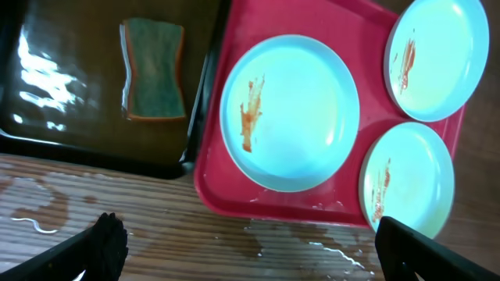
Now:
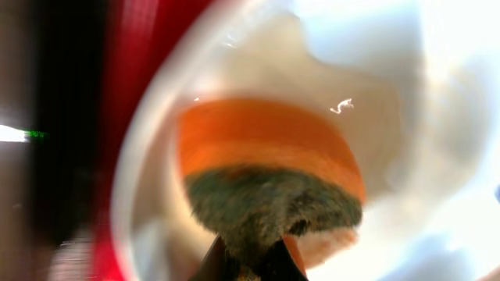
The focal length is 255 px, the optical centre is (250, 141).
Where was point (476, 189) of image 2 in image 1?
[330, 131]
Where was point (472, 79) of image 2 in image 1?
[307, 91]
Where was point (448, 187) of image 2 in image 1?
[319, 131]
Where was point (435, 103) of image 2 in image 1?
[299, 100]
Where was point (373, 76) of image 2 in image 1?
[276, 93]
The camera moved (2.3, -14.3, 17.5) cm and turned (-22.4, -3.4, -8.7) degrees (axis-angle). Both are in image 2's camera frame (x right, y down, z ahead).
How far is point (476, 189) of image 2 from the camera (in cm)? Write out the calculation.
Same point in image 1: (330, 131)
Lens distortion: small
With the camera's turn undone = (330, 131) rotated by (22.4, 3.4, 8.7) degrees = (364, 39)
Shift in y = 39 − 189 = -150 px
Pixels from centre = 39 − 141 = -102 px
Depth = (focal length × move down − pixels from centre × move ahead) / shift = (255 × (-14.3) − (-102) × 17.5) / (-150) = (-3646.5 − (-1785)) / (-150) = -1861.5 / (-150) = 12.4 cm
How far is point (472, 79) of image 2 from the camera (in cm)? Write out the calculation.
Same point in image 1: (307, 91)
Lens distortion: small
With the camera's turn undone = (307, 91) rotated by (22.4, 3.4, 8.7) degrees = (351, -16)
Shift in x = 351 − 472 = -121 px
Pixels from centre = 351 − 250 = 101 px
Depth = (focal length × move right − pixels from centre × move ahead) / shift = (255 × 2.3 − 101 × 17.5) / (-121) = (586.5 − 1767.5) / (-121) = -1181 / (-121) = 9.8 cm
